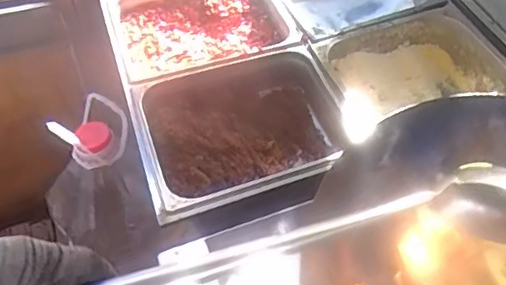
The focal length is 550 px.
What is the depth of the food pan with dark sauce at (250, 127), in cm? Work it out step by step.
Edge pixels: (150, 162), (337, 106)
Physical size ~ 34.1 cm
Size in pixels = sqrt((337 - 150)**2 + (162 - 106)**2) = 195 px
Distance from the camera = focal length * physical size / size in pixels = 550 * 34.1 / 195 = 96.2 cm
